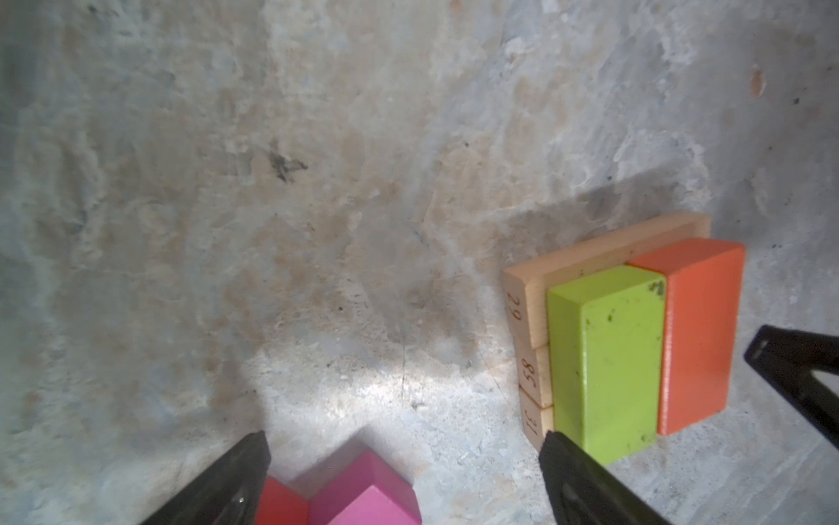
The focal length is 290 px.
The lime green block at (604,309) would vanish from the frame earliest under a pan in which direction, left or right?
left
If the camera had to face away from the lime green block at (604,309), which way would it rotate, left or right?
left
